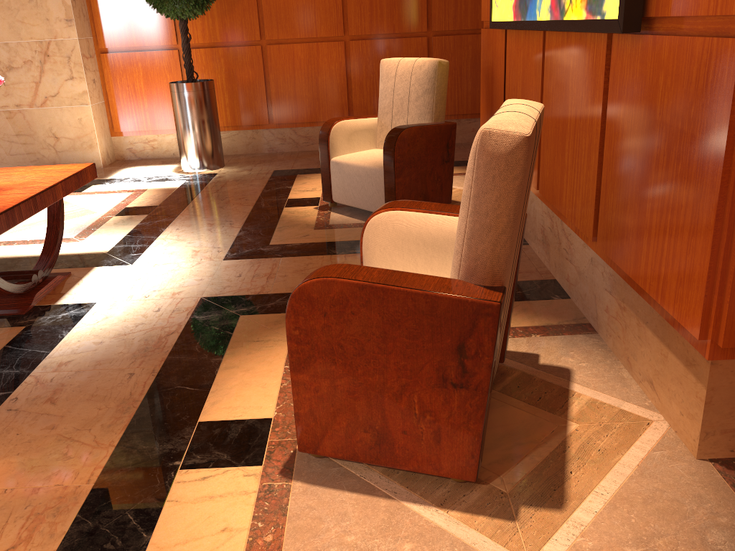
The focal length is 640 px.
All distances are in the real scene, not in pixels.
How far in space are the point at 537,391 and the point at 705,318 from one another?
2.14 ft

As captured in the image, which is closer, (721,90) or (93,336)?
(721,90)

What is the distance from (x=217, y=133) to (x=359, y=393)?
4527 millimetres

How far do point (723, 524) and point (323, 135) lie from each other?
3.27 metres

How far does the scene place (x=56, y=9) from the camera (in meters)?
5.68

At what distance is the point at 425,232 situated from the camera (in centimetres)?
214

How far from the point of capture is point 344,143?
4.29 metres

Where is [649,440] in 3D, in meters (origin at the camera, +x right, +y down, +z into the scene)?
(0.83, 0.56, 1.87)

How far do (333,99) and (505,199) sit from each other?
5048mm

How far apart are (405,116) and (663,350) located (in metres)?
2.63

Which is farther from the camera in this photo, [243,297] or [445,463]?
[243,297]

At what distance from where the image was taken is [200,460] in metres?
1.88

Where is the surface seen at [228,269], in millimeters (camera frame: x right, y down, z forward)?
(-738, 103, 3378)

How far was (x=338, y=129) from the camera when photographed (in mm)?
4240

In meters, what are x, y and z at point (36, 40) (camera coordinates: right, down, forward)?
(-3.00, -1.90, 5.77)

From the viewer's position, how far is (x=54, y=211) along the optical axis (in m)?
3.43

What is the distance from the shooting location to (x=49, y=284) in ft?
10.5

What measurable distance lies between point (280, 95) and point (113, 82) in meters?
1.62

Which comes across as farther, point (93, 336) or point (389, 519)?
point (93, 336)

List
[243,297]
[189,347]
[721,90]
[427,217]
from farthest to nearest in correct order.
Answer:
[243,297]
[189,347]
[427,217]
[721,90]

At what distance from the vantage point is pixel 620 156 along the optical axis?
83.0 inches

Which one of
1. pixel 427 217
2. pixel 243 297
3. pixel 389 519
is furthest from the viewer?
pixel 243 297

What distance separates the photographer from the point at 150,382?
2.32 m
